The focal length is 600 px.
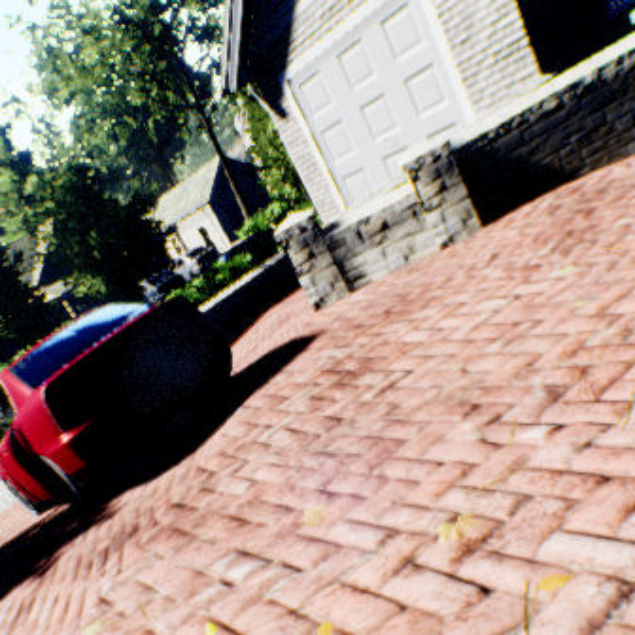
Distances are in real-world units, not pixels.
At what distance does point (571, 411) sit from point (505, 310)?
1426mm

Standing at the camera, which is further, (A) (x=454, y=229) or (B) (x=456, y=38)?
(B) (x=456, y=38)

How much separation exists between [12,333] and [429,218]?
21.9 m

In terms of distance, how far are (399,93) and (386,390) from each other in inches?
325

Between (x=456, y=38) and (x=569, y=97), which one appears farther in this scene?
(x=456, y=38)

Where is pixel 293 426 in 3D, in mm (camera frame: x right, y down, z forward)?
(-162, 727, 3935)

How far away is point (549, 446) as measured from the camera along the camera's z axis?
248 cm

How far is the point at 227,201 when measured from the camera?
46.5 m

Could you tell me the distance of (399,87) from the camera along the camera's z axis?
10888 millimetres

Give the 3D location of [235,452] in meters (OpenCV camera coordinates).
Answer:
(-0.56, 0.93, 4.00)

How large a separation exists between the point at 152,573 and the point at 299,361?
2512 millimetres

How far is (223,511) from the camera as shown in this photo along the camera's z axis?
3.28m

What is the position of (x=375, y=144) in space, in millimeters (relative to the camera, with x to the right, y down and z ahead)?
(949, -2976, 11760)

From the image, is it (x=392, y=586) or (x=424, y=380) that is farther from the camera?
(x=424, y=380)

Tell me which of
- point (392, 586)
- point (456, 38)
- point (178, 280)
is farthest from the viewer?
point (178, 280)

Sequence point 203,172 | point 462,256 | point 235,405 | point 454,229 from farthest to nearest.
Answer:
point 203,172 > point 454,229 > point 462,256 > point 235,405

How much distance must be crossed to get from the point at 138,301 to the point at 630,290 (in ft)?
51.0

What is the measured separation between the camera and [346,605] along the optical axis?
2.11m

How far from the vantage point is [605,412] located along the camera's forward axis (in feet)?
8.27

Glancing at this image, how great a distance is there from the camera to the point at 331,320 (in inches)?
233

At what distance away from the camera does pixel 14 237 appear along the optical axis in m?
70.9

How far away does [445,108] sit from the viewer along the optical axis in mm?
10531

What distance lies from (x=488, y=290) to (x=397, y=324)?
2.26 ft
